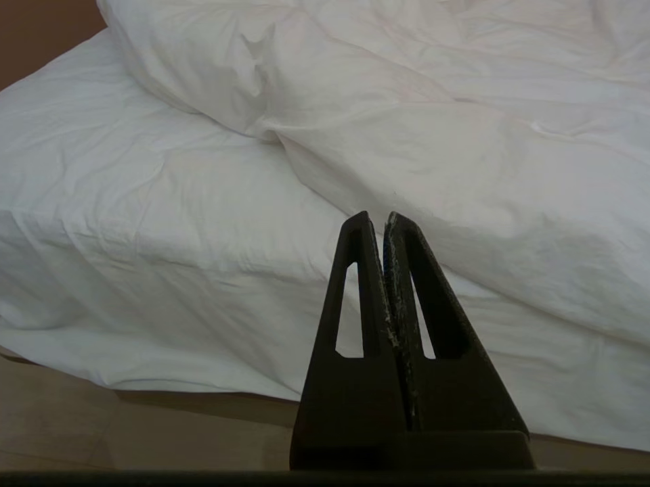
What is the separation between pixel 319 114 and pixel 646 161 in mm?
340

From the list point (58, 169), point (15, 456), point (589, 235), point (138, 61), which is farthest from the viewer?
point (15, 456)

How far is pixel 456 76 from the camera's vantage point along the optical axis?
22.81 inches

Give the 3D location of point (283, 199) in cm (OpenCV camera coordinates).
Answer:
(-4.8, -5.1, 51.8)

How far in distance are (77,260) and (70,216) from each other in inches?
2.15

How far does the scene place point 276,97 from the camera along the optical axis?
528mm

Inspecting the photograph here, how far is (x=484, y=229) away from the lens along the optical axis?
41.7cm

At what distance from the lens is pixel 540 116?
1.601 ft

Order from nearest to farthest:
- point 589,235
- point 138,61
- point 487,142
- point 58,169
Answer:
point 589,235, point 487,142, point 58,169, point 138,61

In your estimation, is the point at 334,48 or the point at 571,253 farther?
the point at 334,48

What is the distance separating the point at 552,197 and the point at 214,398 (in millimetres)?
774

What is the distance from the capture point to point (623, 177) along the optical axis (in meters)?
0.409

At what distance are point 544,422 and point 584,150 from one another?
334mm

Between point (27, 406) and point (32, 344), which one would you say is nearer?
point (32, 344)

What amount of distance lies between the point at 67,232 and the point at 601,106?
635 mm

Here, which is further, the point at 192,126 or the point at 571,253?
the point at 192,126

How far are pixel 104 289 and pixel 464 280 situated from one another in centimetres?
44.5

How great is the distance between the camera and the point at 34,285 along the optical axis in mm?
610

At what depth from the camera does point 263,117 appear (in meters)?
0.573

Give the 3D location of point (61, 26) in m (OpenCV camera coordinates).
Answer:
(-1.030, -0.850, 1.776)

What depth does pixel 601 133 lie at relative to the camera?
1.480ft

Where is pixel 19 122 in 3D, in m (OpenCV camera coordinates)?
(-0.433, -0.172, 0.647)

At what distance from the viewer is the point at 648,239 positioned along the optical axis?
1.254ft
